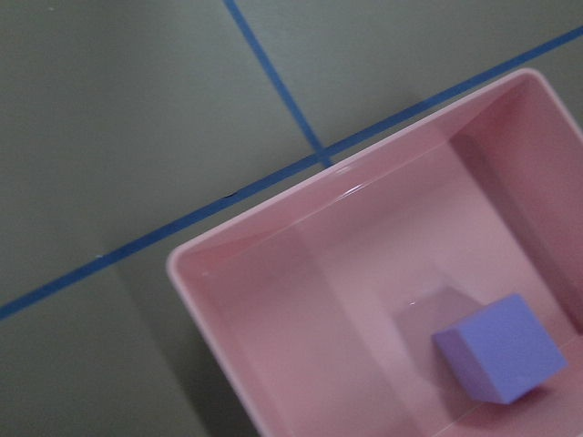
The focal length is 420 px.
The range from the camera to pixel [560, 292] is 40.3 cm.
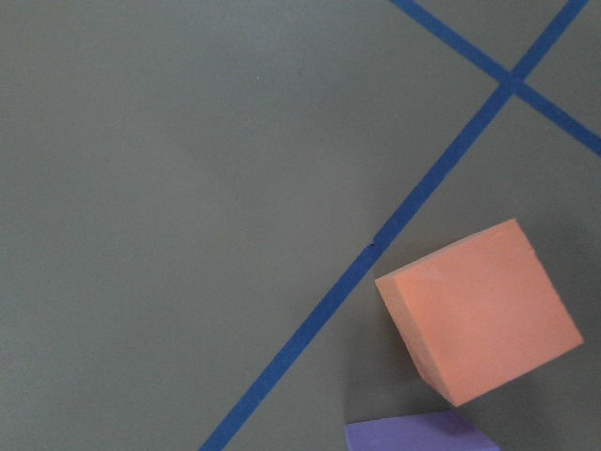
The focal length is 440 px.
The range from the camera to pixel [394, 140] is 26.5 cm.
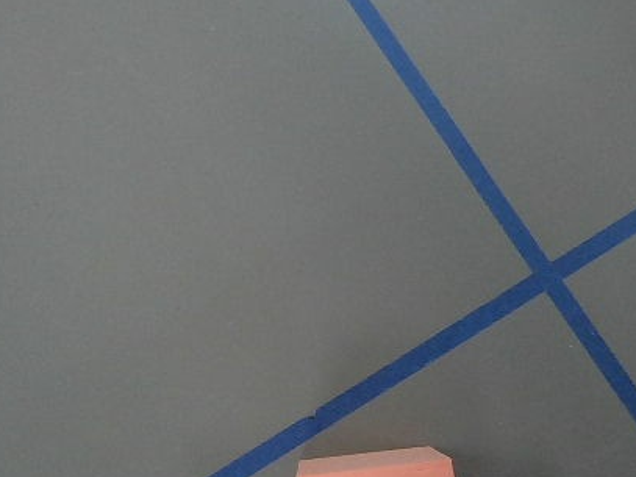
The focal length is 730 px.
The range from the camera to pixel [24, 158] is 37.3 cm.
